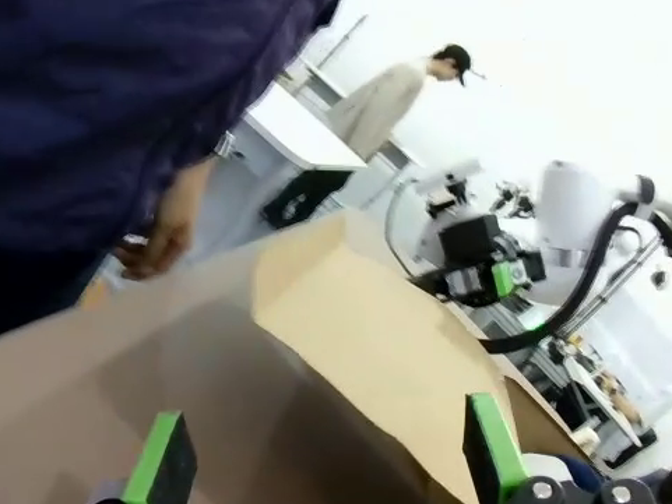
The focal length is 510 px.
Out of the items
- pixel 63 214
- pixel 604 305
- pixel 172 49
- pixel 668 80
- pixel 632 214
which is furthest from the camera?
pixel 668 80

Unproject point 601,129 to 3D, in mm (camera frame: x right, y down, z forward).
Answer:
(2046, -960, 3483)

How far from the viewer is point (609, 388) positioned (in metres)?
2.342

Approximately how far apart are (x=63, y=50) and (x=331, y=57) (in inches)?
157.44

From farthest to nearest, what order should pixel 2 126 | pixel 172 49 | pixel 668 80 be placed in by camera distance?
pixel 668 80 > pixel 172 49 > pixel 2 126

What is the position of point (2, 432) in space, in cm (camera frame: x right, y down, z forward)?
(-12.5, 6.6, 15.3)

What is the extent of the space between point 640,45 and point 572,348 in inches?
98.25

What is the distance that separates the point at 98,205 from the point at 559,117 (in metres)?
3.901

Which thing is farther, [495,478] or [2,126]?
[2,126]

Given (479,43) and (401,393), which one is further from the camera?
(479,43)

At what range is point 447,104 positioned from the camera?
12.328 feet

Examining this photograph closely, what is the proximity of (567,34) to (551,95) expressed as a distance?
20.79 inches

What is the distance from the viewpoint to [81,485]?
0.163 m

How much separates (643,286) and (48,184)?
3.031 m

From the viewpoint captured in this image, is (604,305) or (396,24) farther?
(396,24)

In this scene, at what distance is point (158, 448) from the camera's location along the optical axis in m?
0.117

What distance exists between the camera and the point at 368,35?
3817 mm

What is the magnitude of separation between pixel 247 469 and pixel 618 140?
404.0 centimetres

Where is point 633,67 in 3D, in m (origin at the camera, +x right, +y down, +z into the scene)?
(2.313, -1.448, 3.305)

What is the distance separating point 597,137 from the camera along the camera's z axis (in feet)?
11.509

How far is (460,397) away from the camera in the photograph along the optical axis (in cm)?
27.5

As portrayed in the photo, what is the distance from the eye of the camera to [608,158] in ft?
11.529

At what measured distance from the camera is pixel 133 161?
286 millimetres
